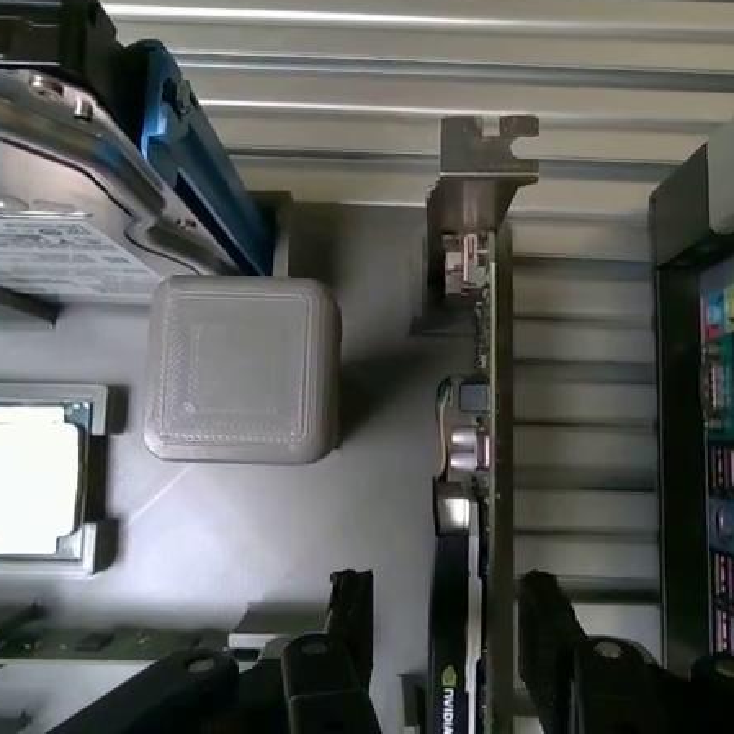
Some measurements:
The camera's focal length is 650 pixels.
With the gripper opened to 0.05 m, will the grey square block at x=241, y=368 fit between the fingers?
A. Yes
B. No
A
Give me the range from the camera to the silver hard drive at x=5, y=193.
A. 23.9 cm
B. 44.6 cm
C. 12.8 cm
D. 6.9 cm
C
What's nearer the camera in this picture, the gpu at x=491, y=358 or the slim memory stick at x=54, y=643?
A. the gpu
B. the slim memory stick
A
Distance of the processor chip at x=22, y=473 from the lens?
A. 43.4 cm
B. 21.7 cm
B
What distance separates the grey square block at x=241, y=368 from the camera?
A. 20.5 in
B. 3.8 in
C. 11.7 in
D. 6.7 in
B
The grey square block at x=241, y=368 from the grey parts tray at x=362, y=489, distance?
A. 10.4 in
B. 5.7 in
B
